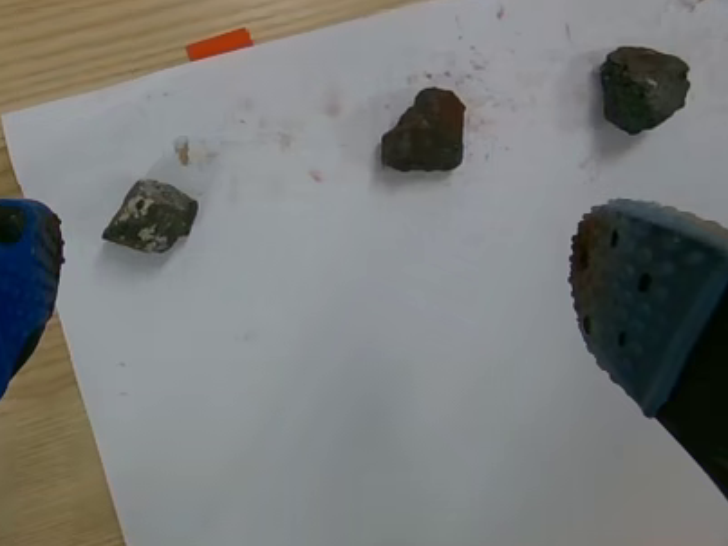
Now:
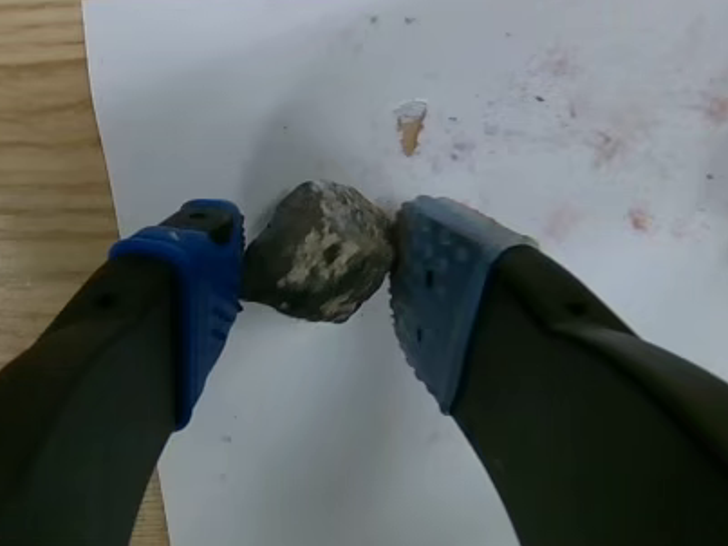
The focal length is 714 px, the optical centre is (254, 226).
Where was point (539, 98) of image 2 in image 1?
[242, 121]
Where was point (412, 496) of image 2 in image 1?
[248, 384]
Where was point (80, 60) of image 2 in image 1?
[3, 147]
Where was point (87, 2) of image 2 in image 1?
[4, 116]
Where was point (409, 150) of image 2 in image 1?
[184, 162]
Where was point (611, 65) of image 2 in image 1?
[272, 99]
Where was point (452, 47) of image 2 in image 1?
[192, 105]
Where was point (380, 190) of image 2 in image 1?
[175, 187]
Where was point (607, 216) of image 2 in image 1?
[299, 177]
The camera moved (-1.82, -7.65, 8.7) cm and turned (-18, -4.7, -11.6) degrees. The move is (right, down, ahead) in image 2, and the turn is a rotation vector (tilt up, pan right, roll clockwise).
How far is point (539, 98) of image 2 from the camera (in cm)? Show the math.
Match in image 1: (242, 121)
Lens distortion: small
With the camera's turn undone = (242, 121) rotated by (18, 4.7, 11.6) degrees = (351, -121)
Shift in y = -121 - 98 = -219 px
Pixels from centre = -121 - 226 = -347 px
Depth = (focal length * move down - pixels from centre * move ahead) / shift = (714 * (-7.65) - (-347) * 8.7) / (-219) = (-5462.1 - (-3018.9)) / (-219) = -2443.2 / (-219) = 11.2 cm
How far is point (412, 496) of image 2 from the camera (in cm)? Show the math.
Match in image 1: (248, 384)
Lens distortion: small
With the camera's turn undone = (248, 384) rotated by (18, 4.7, 11.6) degrees = (298, 160)
Shift in y = 160 - 496 = -336 px
Pixels from centre = 160 - 226 = -66 px
Depth = (focal length * move down - pixels from centre * move ahead) / shift = (714 * (-7.65) - (-66) * 8.7) / (-336) = (-5462.1 - (-574.2)) / (-336) = -4887.9 / (-336) = 14.5 cm
